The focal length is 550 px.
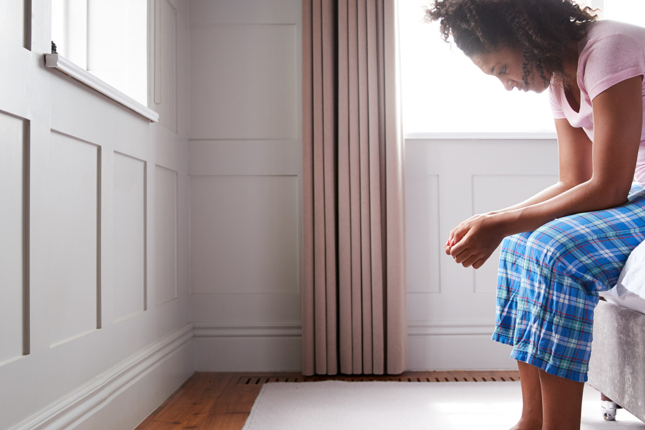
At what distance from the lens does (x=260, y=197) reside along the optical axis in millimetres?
2328

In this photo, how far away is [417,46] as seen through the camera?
2518mm

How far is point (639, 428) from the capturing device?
1.42 m

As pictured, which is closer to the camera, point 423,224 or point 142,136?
point 142,136

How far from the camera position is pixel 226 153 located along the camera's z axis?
2.33 meters

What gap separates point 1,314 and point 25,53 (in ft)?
1.70

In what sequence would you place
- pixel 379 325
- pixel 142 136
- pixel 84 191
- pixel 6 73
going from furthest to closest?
pixel 379 325
pixel 142 136
pixel 84 191
pixel 6 73

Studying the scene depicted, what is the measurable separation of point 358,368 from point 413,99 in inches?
48.2

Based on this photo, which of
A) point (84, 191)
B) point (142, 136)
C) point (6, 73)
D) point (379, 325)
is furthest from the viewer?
point (379, 325)

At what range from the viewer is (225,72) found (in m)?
2.35

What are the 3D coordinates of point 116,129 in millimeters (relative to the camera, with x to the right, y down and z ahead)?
(-583, -243, 1568)

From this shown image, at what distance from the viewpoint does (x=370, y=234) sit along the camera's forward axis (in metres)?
2.19

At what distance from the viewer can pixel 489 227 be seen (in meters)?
1.12

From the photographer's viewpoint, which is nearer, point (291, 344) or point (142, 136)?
point (142, 136)

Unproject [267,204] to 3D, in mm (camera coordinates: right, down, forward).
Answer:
(-231, -47, 2325)

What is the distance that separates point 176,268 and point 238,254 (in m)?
0.29

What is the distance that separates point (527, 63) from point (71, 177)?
3.55 ft

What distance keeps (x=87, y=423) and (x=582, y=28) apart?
1.45 metres

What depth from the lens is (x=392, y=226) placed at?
219cm

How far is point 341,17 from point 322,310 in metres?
1.19

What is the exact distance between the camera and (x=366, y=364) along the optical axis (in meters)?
2.17

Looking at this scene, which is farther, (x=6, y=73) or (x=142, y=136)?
(x=142, y=136)

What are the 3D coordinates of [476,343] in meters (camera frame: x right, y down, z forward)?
(0.65, 0.54, 2.27)
